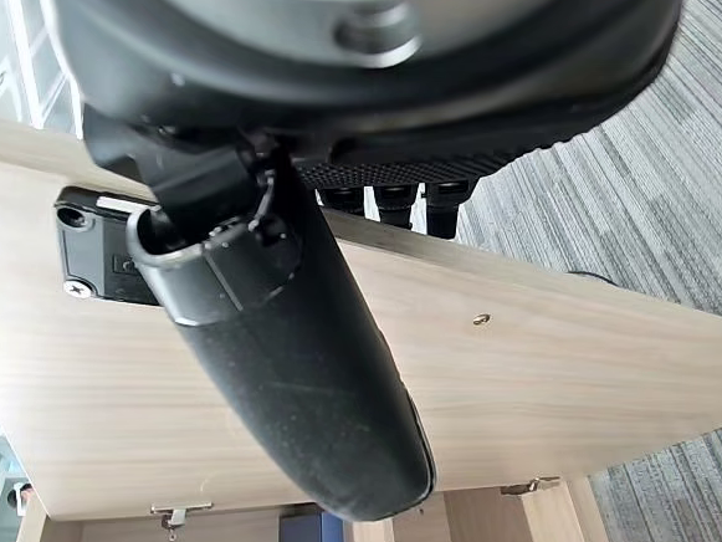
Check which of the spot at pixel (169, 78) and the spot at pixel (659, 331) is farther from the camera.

spot at pixel (659, 331)

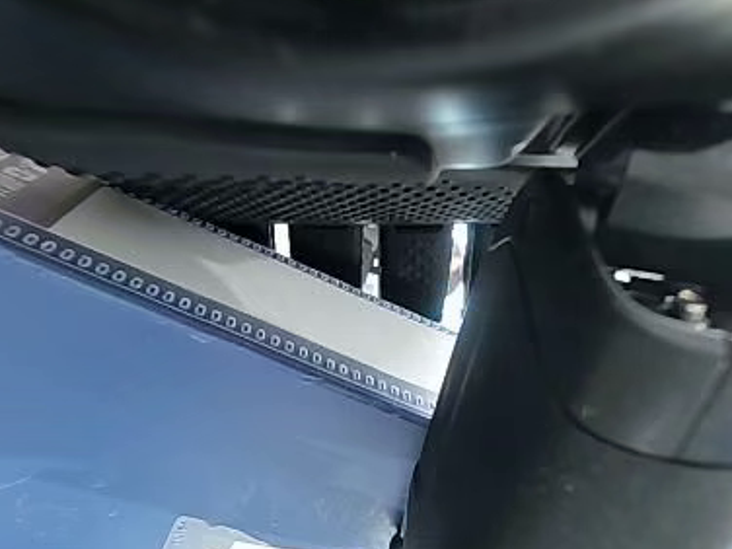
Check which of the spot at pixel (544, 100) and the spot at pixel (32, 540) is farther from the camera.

spot at pixel (32, 540)

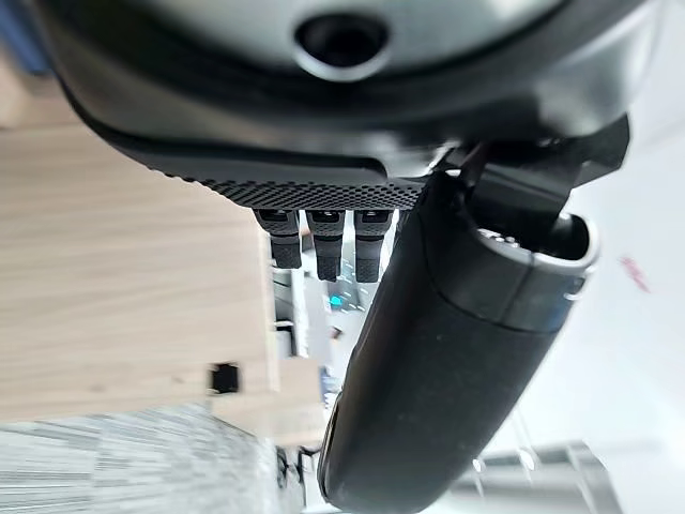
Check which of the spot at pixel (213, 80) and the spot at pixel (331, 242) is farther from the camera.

spot at pixel (331, 242)

